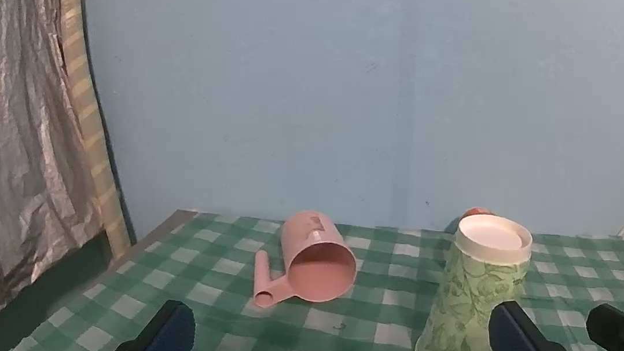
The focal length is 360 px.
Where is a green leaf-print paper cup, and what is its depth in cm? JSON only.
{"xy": [491, 251], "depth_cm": 22.5}
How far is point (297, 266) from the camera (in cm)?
40.3
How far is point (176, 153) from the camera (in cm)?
54.4
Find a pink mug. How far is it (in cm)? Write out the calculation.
Location: (320, 269)
Endpoints: (297, 213), (307, 301)
Size in pixels = sqrt((307 - 297)**2 + (301 - 213)**2) = 89 px
Actual size ~ 10.1 cm
Depth = focal length * actual size / size in pixels = 360 * 10.1 / 89 = 40.9 cm
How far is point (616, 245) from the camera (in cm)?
48.1
